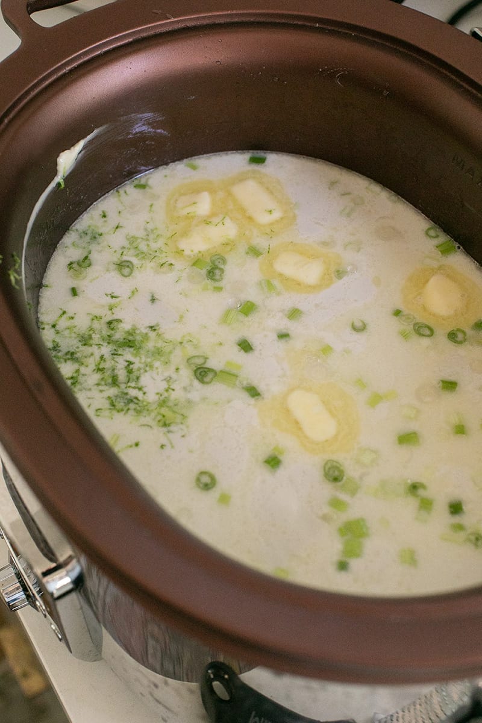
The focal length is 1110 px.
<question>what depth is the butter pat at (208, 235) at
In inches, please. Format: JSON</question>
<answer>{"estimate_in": 22.8}</answer>
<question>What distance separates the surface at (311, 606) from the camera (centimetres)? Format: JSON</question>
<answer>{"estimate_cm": 39.1}</answer>
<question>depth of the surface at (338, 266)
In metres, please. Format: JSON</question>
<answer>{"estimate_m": 0.574}</answer>
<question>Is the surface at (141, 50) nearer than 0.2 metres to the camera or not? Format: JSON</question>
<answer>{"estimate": false}</answer>
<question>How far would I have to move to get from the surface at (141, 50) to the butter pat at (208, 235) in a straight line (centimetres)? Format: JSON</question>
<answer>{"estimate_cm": 10.0}</answer>
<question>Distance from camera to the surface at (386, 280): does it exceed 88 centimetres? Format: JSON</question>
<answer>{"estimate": false}</answer>
